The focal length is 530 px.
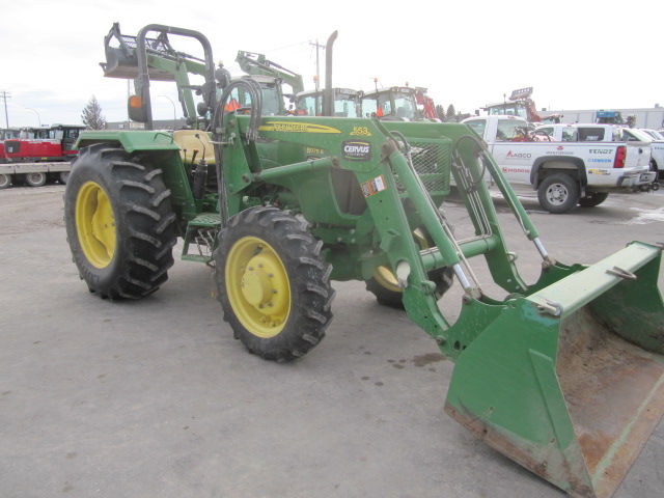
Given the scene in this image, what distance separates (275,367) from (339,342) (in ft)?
2.25

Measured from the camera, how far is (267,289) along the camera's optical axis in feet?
12.2

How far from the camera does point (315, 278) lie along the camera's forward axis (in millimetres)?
3432

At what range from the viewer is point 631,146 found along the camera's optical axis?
1080 cm

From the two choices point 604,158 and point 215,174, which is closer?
point 215,174

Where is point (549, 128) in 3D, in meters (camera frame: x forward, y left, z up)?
(14.44, -5.94, 3.30)

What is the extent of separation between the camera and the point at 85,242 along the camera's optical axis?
5.36 m

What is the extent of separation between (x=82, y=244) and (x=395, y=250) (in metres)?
3.58

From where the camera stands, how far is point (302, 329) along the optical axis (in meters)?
3.49

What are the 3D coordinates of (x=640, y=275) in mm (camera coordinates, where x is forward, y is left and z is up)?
(3414, -1994, -171)

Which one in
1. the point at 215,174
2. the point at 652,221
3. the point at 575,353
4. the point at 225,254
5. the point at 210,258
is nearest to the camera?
the point at 575,353

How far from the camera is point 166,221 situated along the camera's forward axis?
15.4 feet

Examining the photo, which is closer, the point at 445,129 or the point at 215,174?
the point at 445,129

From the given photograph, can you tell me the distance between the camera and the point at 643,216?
1144 cm

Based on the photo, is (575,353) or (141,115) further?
(141,115)

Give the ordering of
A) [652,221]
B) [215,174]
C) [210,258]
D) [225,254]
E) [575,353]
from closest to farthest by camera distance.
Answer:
[575,353]
[225,254]
[210,258]
[215,174]
[652,221]

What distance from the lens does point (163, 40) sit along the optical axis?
546 centimetres

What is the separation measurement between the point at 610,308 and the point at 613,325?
12cm

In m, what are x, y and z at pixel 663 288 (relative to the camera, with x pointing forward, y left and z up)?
(5.84, -3.67, -0.44)

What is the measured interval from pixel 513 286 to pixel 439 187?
3.08 ft

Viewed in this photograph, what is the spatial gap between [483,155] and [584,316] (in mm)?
1383

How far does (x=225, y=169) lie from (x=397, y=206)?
181 centimetres

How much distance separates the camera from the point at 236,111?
14.4ft
